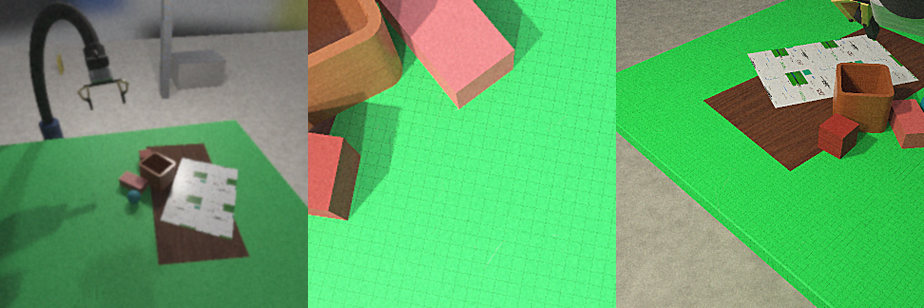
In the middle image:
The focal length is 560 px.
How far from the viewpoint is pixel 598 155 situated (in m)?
0.366

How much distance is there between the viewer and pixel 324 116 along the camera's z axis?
0.378 meters

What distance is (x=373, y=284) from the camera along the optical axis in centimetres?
35.5

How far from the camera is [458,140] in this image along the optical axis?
37.4 cm

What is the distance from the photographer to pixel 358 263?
35.8 cm

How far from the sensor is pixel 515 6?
1.298ft

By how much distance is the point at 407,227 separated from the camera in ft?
1.188

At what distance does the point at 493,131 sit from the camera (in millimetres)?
375
